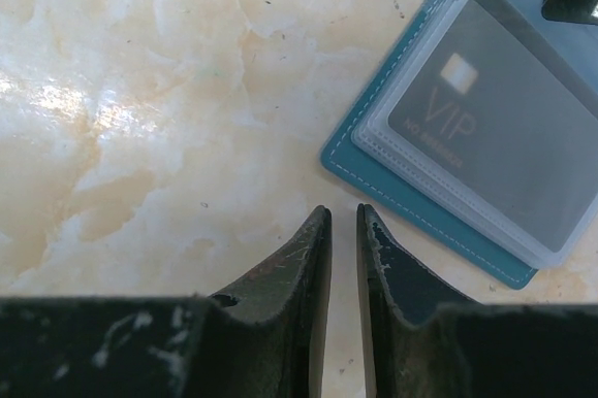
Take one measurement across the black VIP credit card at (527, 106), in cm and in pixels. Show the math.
Physical size ~ 5.2 cm
Endpoints: (467, 186), (562, 61)
Size in the image = sqrt((562 - 467)**2 + (186 - 61)**2) = 157 px
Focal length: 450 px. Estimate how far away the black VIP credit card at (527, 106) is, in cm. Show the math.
Distance = focal length * physical size / size in the image = 450 * 5.2 / 157 = 14.9 cm
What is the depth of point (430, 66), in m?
0.133
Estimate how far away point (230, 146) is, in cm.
14.2
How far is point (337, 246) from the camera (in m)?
0.160
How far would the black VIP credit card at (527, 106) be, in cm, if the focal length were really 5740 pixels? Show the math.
Distance = focal length * physical size / size in the image = 5740 * 5.2 / 157 = 190.1 cm
